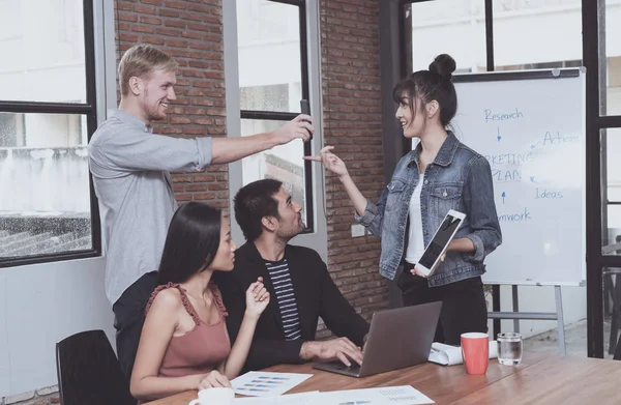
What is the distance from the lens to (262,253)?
3.15 metres

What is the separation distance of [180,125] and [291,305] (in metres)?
2.15

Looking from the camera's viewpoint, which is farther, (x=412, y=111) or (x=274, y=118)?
(x=274, y=118)

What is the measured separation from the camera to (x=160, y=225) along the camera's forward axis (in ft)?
10.1

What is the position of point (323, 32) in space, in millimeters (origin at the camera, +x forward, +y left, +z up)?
(6000, -90, 1181)

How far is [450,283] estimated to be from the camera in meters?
3.20

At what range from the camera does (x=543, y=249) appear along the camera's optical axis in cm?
460

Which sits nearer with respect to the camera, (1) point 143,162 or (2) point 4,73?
(1) point 143,162

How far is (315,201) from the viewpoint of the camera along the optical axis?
19.6 ft

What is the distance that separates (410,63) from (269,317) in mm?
3764

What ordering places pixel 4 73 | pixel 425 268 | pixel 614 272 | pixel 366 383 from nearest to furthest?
pixel 366 383 → pixel 425 268 → pixel 4 73 → pixel 614 272

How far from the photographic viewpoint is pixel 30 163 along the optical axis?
426 cm

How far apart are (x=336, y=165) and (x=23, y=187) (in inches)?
68.9

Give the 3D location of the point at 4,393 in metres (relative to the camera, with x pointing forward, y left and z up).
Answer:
(4.07, 1.44, -0.90)

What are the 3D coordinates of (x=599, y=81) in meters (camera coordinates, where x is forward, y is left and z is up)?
(5.43, -1.82, 0.76)

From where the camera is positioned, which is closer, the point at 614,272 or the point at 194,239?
the point at 194,239

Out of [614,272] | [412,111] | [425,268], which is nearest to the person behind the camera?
[425,268]

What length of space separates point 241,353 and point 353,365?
371mm

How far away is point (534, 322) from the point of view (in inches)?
215

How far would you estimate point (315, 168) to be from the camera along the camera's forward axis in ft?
19.6

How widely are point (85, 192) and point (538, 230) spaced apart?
2405mm

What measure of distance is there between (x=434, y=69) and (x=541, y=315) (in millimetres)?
1747

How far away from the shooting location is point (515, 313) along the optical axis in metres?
4.62
